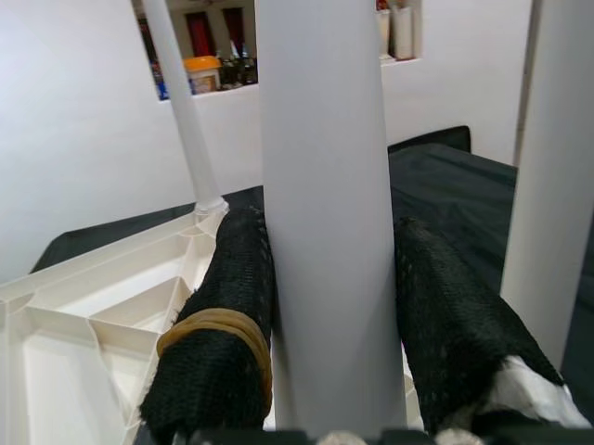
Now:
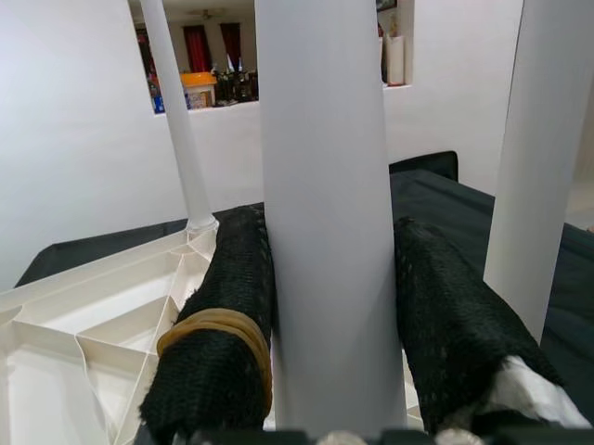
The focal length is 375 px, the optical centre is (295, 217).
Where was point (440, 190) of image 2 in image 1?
[454, 163]
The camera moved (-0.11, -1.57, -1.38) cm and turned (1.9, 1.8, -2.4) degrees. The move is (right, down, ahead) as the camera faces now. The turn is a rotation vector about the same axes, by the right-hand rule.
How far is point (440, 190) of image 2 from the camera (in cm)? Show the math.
In image 1: (454, 163)
Lens distortion: small
Corrected for the turn = (454, 163) rotated by (-1.9, -1.8, 2.4) degrees = (442, 183)
Disparity in y = 183 - 190 = -7 px, too small to triangulate
Depth by eye ≈ 86.1 cm
